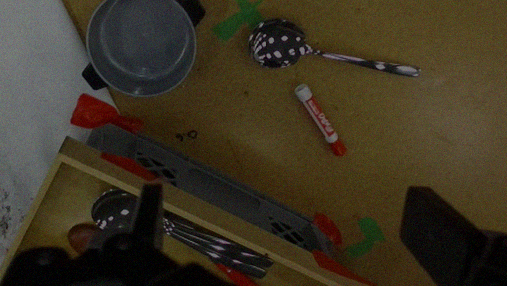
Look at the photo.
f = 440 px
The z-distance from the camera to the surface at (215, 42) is 0.56 m.
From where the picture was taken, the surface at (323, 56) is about 0.58 m away.
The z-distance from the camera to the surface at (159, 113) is 0.59 m.
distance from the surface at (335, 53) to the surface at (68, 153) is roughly 0.36 m
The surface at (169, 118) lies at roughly 0.59 m from the camera.
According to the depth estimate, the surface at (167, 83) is 0.53 m from the camera.
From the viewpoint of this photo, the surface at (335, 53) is 0.59 m away.
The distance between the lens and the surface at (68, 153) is 0.43 m.
